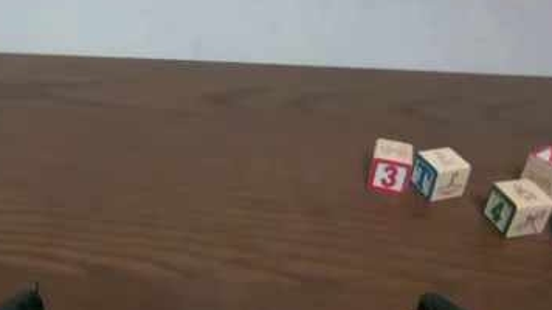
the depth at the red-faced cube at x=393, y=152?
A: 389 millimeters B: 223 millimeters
A
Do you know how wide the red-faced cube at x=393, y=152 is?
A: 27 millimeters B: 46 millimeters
A
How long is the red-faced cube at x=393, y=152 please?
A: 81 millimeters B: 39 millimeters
B
